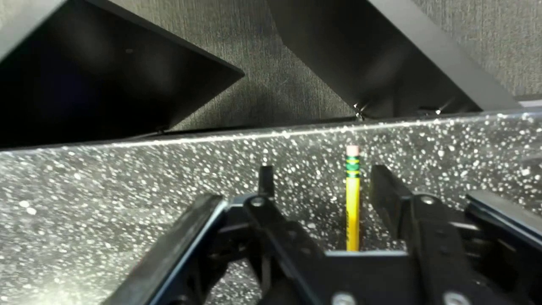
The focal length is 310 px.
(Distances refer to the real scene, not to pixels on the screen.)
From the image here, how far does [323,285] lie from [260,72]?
1.03m

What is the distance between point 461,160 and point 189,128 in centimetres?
103.2

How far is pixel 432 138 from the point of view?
7.25 inches

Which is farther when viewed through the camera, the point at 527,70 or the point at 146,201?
the point at 527,70

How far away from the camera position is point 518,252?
101 millimetres

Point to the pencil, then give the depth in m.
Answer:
(353, 203), 0.191 m

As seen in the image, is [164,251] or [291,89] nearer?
[164,251]

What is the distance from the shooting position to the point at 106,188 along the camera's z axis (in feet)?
0.73

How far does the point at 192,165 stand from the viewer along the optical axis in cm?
21.1

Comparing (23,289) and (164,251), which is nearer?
(164,251)

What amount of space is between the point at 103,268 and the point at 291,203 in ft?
0.60

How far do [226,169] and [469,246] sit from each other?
141 millimetres

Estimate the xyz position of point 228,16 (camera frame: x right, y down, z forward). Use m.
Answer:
(-0.146, -0.460, 1.042)

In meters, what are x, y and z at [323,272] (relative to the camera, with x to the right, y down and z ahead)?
(0.014, 0.031, 0.082)

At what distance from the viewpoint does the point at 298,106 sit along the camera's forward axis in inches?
41.65

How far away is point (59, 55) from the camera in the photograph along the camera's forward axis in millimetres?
316

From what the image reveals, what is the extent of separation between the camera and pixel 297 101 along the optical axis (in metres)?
1.06

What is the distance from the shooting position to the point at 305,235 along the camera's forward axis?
99 millimetres
